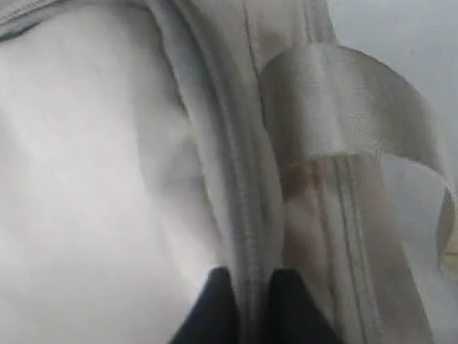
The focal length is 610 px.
estimated depth of the pale webbing handle located at (349, 105):
0.146 meters
the pale webbing handle located at (349, 105) sideways distance from gripper:
right 0.023 meters
